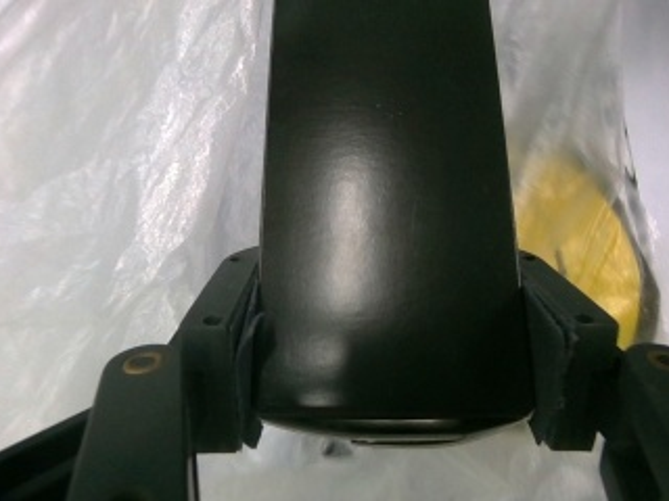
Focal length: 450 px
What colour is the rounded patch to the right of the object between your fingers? Yellow.
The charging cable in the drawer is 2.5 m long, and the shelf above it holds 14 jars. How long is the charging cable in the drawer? 2.5 m.
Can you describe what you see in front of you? A long, dark, box-like object with a slightly shiny surface sits between my two gripper fingers. Behind it is crinkled, see-through plastic, with a rounded patch of a brighter colour showing on the right.
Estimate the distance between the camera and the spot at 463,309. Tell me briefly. Maybe 8.5 centimetres.
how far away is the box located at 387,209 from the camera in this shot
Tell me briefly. Roughly 9.0 centimetres.
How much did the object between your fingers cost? I can't tell from the photo.
